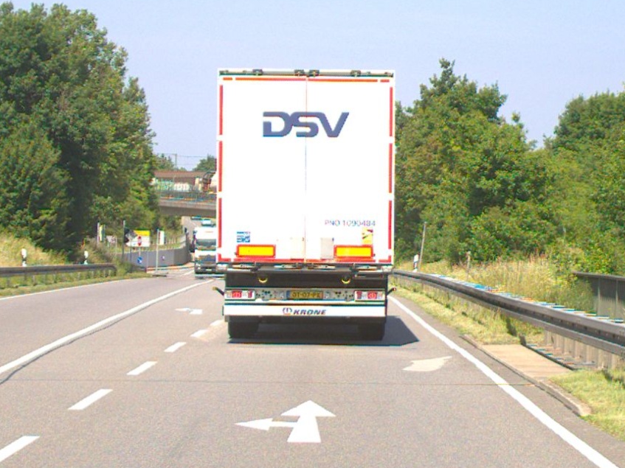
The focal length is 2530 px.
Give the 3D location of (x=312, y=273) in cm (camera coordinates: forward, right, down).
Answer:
(3915, 0, 60)

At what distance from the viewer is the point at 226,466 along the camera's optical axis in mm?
16486

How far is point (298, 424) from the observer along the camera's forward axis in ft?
66.9

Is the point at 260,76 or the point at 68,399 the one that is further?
the point at 260,76

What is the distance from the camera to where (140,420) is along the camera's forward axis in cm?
2028

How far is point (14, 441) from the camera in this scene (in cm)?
1845

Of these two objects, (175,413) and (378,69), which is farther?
(378,69)

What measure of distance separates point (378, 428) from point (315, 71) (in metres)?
16.1

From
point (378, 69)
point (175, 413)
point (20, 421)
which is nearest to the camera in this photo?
point (20, 421)

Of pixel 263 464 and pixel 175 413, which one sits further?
pixel 175 413

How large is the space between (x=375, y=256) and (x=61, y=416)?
15098mm

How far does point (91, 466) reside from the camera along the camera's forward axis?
16.4 metres

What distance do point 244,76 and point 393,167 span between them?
2485 mm

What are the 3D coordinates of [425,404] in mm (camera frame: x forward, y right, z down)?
(23098, 1032, 1556)

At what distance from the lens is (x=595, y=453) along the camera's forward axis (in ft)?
58.5

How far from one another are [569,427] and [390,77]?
15763mm

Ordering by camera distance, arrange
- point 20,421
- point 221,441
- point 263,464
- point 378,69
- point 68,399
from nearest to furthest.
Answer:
point 263,464
point 221,441
point 20,421
point 68,399
point 378,69

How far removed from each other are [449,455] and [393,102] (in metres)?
18.2

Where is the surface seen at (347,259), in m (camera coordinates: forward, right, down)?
(35.72, 0.50, 0.36)

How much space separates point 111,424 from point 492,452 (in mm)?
3594

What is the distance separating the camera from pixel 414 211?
117 feet

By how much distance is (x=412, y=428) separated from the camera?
65.7ft

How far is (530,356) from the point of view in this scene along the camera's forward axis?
31746 millimetres
